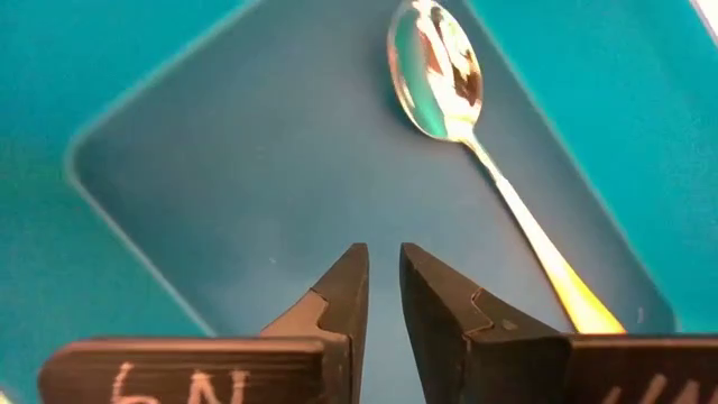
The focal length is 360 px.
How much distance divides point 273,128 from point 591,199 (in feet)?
0.473

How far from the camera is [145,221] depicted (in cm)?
15.2

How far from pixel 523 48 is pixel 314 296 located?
0.442 ft

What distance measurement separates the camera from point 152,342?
0.112 ft

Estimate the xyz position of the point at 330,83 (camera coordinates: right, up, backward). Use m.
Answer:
(-0.011, 0.049, -0.154)

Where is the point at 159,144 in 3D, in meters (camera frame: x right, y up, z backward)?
(-0.081, 0.023, -0.150)

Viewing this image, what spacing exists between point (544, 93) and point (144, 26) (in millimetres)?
166

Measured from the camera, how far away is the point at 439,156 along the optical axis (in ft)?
0.521

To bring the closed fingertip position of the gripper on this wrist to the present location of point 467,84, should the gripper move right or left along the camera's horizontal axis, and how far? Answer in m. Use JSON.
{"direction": "right", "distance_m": 0.031}

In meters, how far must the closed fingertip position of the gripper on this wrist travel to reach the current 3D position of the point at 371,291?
0.057

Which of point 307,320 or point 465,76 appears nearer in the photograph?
point 307,320

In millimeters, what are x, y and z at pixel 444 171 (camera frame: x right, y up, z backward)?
(38, 12, -160)

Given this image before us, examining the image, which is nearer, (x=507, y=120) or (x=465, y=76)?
(x=465, y=76)

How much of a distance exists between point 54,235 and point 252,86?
0.103 meters

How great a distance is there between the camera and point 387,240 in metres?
0.161

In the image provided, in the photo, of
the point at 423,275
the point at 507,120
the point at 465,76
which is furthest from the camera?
the point at 507,120

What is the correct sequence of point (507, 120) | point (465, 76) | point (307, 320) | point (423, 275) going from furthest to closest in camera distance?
point (507, 120), point (465, 76), point (423, 275), point (307, 320)

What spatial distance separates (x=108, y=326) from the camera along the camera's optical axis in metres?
0.156

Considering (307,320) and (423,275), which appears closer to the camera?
(307,320)

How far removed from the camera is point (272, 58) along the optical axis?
151 mm

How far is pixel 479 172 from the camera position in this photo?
0.526 ft

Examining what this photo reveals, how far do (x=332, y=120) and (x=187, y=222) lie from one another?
0.246 feet

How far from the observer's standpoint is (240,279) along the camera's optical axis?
158mm

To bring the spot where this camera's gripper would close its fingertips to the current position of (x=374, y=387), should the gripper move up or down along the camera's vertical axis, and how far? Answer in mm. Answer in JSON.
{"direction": "down", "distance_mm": 67}

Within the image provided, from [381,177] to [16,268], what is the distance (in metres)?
0.158

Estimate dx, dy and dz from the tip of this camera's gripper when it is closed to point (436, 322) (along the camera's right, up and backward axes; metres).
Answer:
(0.006, -0.007, 0.033)

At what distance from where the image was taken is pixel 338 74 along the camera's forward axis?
0.153 metres
